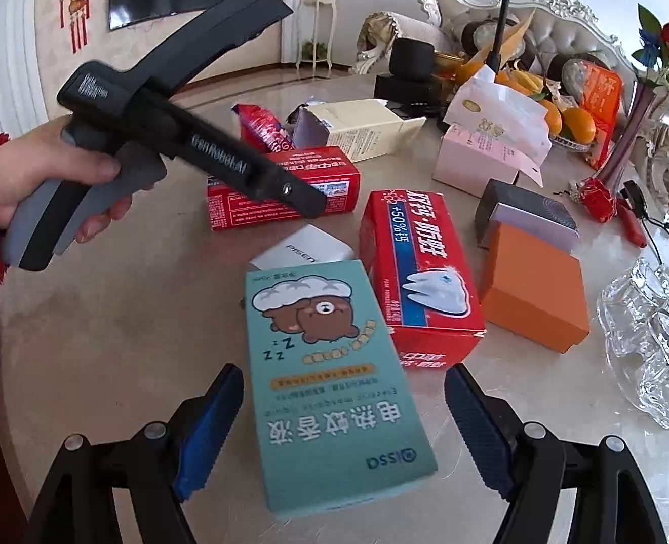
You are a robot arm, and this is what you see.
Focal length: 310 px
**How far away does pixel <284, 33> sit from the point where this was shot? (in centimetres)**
264.6

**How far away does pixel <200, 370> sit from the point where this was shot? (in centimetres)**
13.3

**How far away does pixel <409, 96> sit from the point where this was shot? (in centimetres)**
51.3

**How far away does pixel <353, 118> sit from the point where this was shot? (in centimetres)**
26.2

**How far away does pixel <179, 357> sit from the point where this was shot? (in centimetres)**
13.6

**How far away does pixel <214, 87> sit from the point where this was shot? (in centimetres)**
255.8

